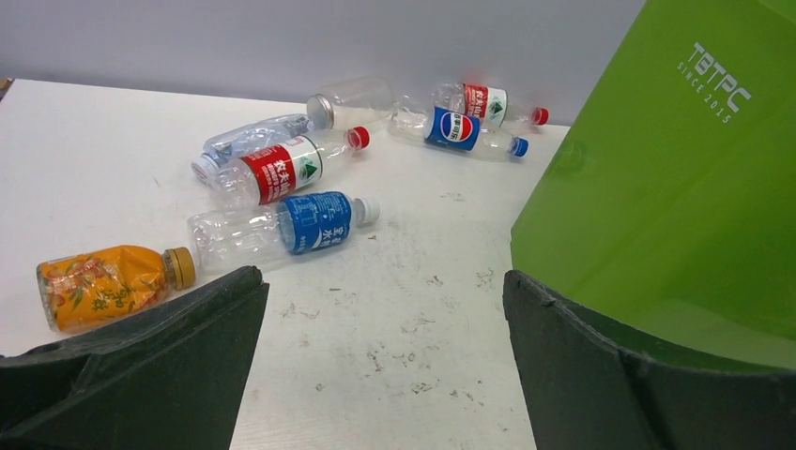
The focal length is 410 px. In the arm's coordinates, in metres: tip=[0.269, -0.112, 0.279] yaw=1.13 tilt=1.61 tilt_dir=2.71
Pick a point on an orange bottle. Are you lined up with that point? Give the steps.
Orange bottle: pixel (108, 286)
Spot straight below the gripper: below the picture
Gap right in the picture ≈ -0.196 m
Gap up in the picture ≈ 0.106 m
Picture right, in the arm's axes = (cos(yaw), sin(yaw)) = (cos(1.13), sin(1.13)) = (0.427, 0.904)
Picture up, in the arm's axes = (-sin(yaw), cos(yaw)) = (-0.904, 0.427)
Move = gap right * picture right + gap up * picture up = -0.196 * (0.427, 0.904) + 0.106 * (-0.904, 0.427) = (-0.180, -0.132) m
Target = tip + move = (0.269, -0.112) + (-0.180, -0.132) = (0.089, -0.244) m
Length of the move = sqrt((-0.180)^2 + (-0.132)^2) = 0.223 m
Lined up (within 0.02 m)? 0.223 >= 0.02, so no
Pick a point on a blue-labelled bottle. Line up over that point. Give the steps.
Blue-labelled bottle: pixel (283, 230)
Spot straight below the gripper: below the picture
Gap right in the picture ≈ -0.066 m
Gap up in the picture ≈ 0.212 m
Picture right, in the arm's axes = (cos(yaw), sin(yaw)) = (cos(1.13), sin(1.13)) = (0.427, 0.904)
Picture up, in the arm's axes = (-sin(yaw), cos(yaw)) = (-0.904, 0.427)
Move = gap right * picture right + gap up * picture up = -0.066 * (0.427, 0.904) + 0.212 * (-0.904, 0.427) = (-0.220, 0.031) m
Target = tip + move = (0.269, -0.112) + (-0.220, 0.031) = (0.049, -0.081) m
Length of the move = sqrt((-0.220)^2 + 0.031^2) = 0.222 m
Lined up before the move (within 0.02 m)? 0.222 >= 0.02, so no
